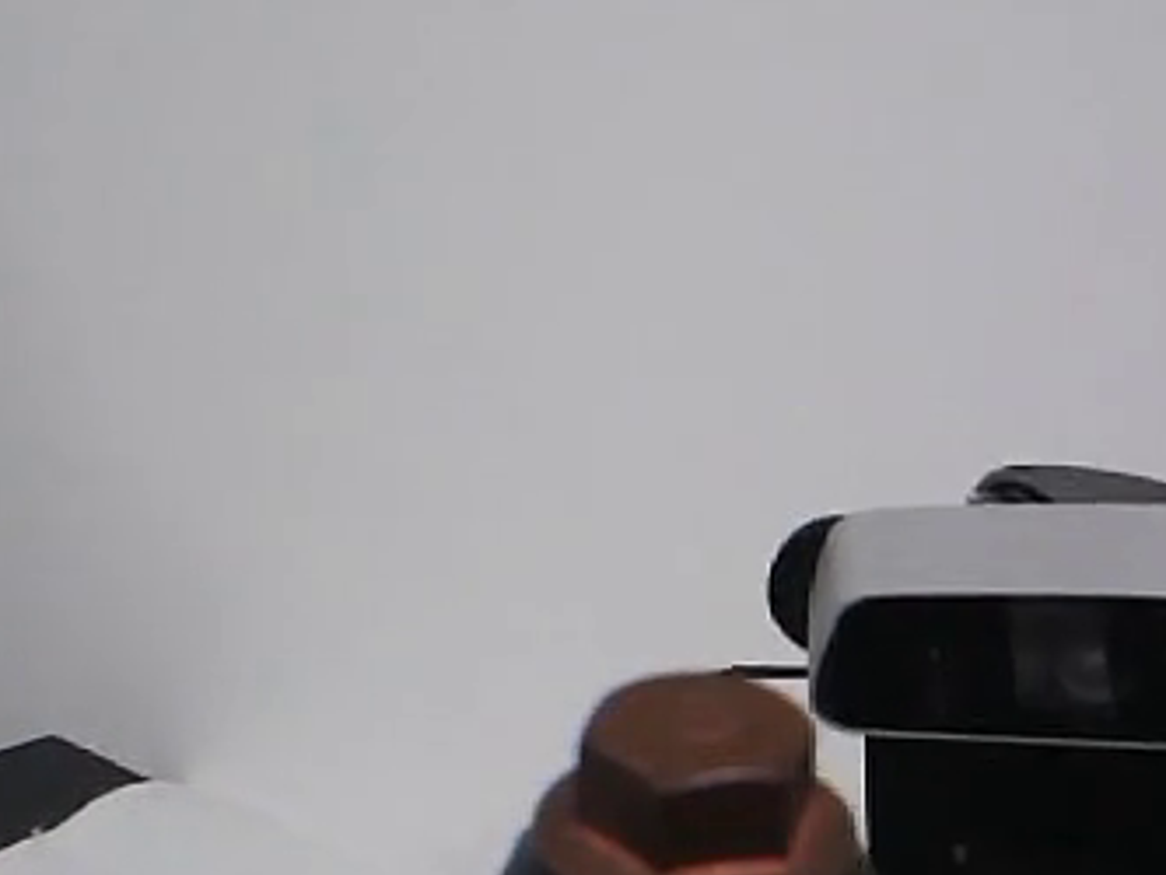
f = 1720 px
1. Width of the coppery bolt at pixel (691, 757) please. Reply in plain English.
Side to side, the width of the coppery bolt at pixel (691, 757) is about 1.4 centimetres.
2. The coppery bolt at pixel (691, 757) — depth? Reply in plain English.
The coppery bolt at pixel (691, 757) appears at a camera distance of 10.0 centimetres.
